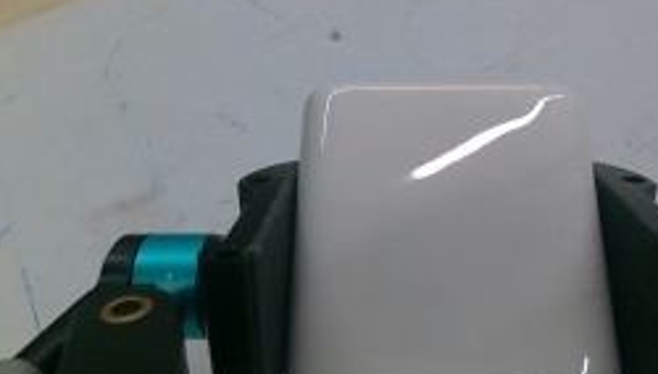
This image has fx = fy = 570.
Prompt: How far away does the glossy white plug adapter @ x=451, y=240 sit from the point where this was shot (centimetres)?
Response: roughly 8.7 centimetres

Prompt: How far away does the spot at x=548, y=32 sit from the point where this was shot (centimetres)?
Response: roughly 22.7 centimetres

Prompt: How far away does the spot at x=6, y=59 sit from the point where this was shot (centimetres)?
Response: roughly 27.1 centimetres

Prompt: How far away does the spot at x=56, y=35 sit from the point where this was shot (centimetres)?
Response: roughly 27.5 centimetres

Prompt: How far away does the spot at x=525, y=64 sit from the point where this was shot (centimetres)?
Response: roughly 22.1 centimetres

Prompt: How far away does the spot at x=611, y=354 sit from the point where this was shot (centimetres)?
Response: roughly 8.0 centimetres

